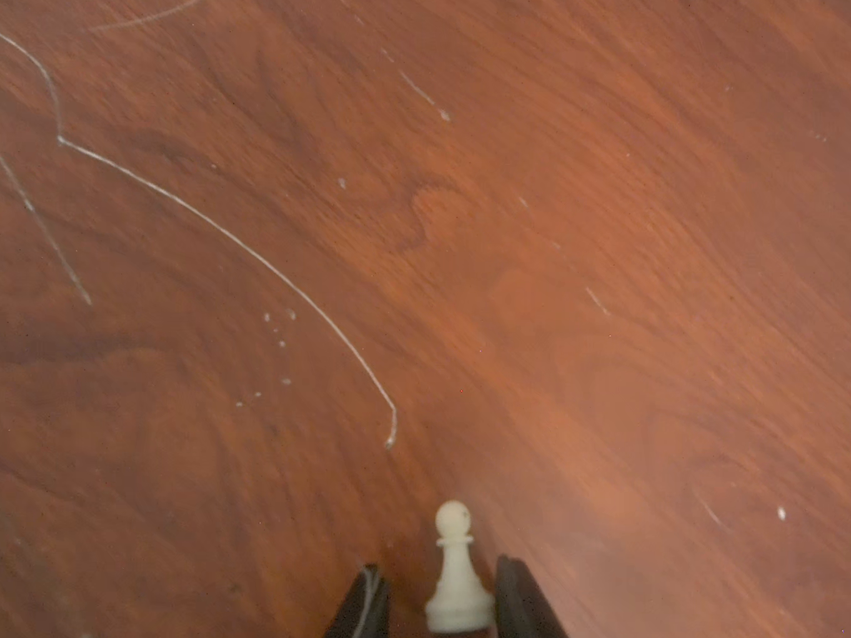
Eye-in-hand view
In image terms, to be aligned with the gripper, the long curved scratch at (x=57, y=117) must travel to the right.
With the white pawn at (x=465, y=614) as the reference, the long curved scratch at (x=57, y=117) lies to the left in the picture.
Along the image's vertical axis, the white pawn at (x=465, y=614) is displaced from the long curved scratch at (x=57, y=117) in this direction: down.
